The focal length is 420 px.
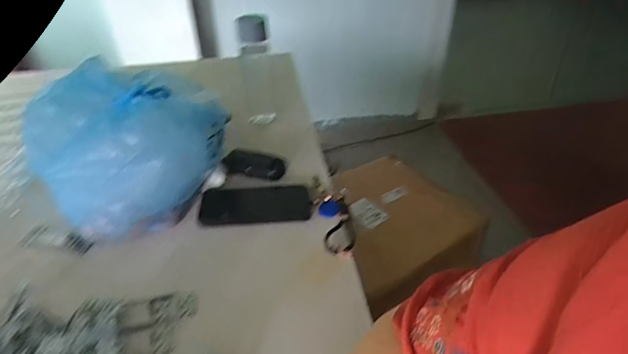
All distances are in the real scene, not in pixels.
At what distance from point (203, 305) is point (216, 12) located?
5.203 ft

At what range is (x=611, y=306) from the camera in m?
0.194

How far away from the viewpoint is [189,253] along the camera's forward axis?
55.8 cm

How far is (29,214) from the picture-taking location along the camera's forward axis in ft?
2.044

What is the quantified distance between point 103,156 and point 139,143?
4.9 cm

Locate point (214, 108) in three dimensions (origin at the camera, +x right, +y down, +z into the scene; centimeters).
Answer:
(-16.0, -11.1, 67.6)

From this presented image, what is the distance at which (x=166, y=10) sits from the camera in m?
1.554

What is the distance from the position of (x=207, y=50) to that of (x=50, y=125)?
4.758ft

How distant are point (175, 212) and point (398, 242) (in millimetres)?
844

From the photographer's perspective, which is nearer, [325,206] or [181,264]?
[181,264]

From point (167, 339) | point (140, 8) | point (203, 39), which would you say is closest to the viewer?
point (167, 339)

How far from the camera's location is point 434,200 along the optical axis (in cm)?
116.8

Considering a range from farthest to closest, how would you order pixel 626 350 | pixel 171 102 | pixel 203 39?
pixel 203 39, pixel 171 102, pixel 626 350

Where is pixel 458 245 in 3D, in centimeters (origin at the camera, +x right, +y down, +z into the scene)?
(41.1, 19.4, 119.4)

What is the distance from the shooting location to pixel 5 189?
61.5cm

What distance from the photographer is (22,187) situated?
623 millimetres

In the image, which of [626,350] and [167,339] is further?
[167,339]

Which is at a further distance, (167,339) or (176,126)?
(176,126)

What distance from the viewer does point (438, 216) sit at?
118.6 cm

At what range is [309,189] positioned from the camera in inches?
26.20

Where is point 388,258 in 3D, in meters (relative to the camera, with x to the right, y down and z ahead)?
(0.234, 0.257, 1.326)

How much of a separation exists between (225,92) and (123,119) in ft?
0.880

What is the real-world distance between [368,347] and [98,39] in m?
1.680
